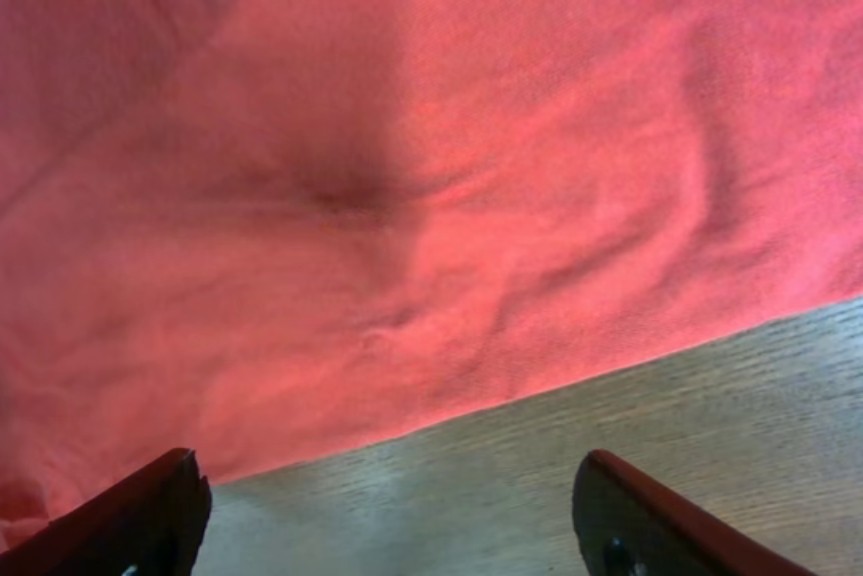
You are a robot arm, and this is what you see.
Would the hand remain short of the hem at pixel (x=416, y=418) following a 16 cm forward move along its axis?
no

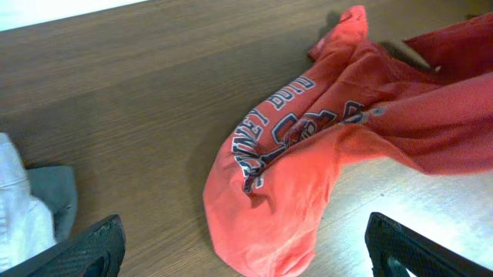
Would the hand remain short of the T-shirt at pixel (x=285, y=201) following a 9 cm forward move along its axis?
yes

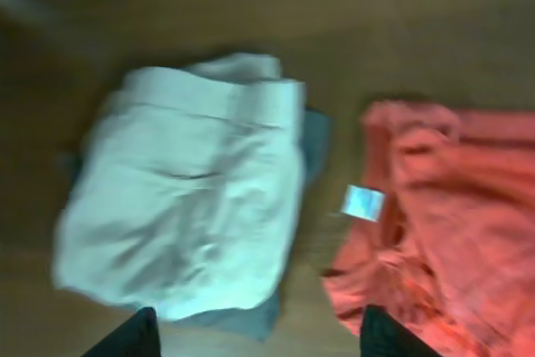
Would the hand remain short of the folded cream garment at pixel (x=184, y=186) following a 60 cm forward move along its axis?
no

